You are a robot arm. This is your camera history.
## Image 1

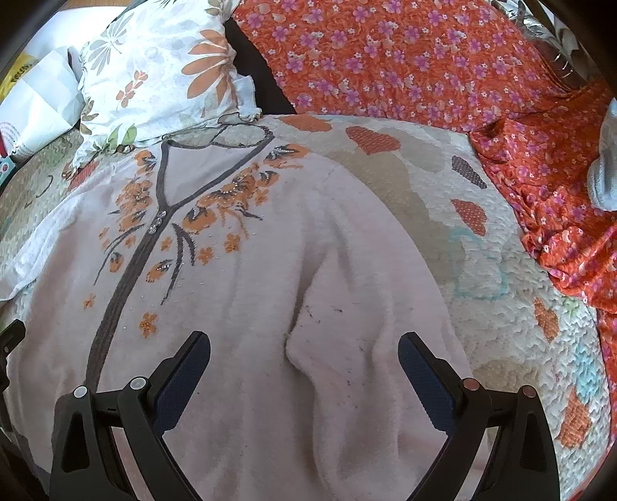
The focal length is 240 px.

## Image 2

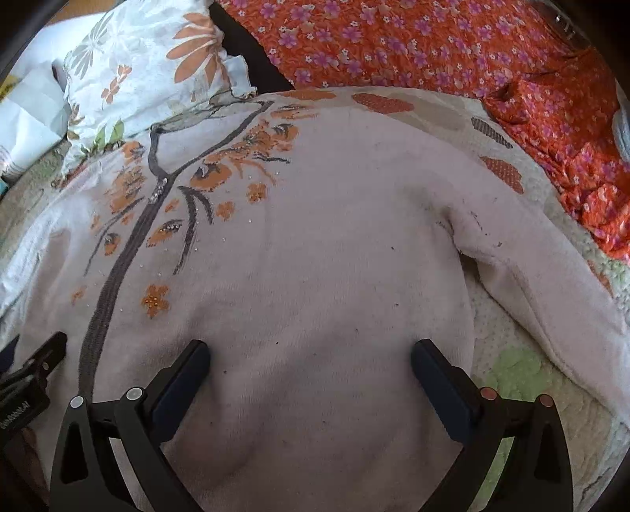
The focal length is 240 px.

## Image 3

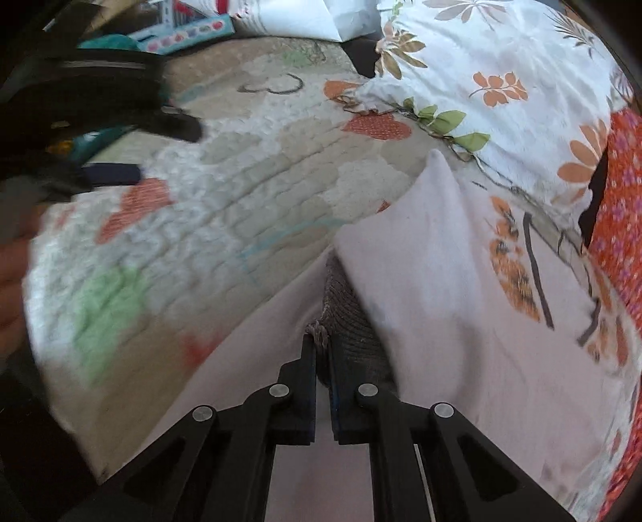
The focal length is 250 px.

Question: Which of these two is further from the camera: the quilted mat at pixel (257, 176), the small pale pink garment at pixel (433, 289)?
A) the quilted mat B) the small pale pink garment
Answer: A) the quilted mat

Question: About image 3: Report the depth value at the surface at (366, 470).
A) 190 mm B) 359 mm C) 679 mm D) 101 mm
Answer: D) 101 mm

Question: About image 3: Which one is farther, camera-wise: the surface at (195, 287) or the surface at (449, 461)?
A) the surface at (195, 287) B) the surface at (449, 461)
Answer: A) the surface at (195, 287)

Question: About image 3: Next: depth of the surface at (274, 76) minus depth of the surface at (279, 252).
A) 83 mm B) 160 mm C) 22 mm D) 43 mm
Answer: B) 160 mm

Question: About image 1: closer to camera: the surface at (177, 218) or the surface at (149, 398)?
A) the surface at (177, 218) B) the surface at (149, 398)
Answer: B) the surface at (149, 398)

